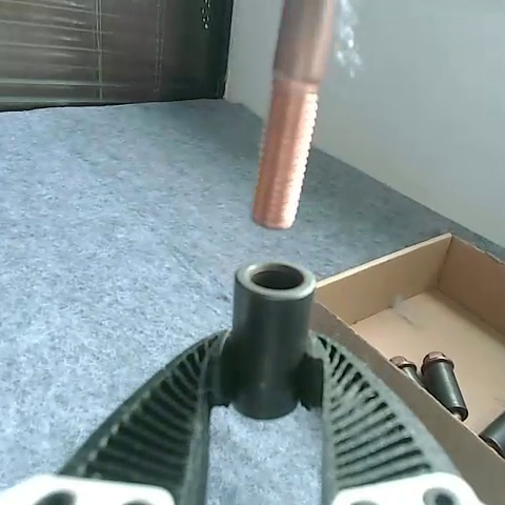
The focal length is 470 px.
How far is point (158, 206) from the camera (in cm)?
43.9
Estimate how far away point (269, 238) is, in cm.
42.4
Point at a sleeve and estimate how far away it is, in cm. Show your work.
Position in the image: (273, 338)
Edges: (255, 418), (278, 262)
Span in the image = sqrt((278 - 255)^2 + (418 - 262)^2) = 158 px
Real span ≈ 3.7 cm
Depth = focal length * real span / span in the image = 470 * 3.7 / 158 = 11.0 cm
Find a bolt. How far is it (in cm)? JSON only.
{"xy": [286, 116], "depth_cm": 8.1}
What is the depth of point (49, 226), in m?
0.38
